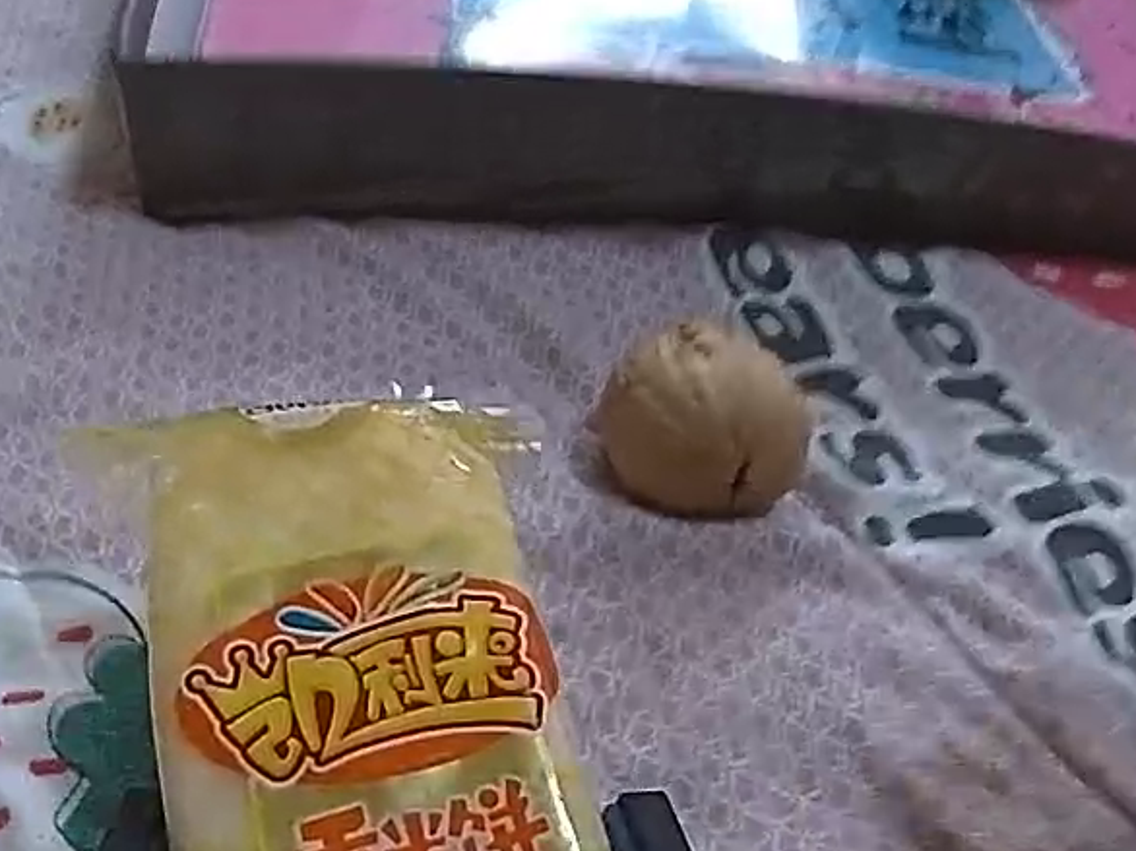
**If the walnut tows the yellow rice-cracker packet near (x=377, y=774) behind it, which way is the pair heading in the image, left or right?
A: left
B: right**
B

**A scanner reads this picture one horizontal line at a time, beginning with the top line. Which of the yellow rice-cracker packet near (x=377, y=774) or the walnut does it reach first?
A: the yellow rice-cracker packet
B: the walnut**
B

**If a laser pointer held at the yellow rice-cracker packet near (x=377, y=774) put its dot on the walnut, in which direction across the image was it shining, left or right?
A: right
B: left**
A

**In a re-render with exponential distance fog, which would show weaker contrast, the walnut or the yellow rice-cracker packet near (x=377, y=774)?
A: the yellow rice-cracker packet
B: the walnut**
B

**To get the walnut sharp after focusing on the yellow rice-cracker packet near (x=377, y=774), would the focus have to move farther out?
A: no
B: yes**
B

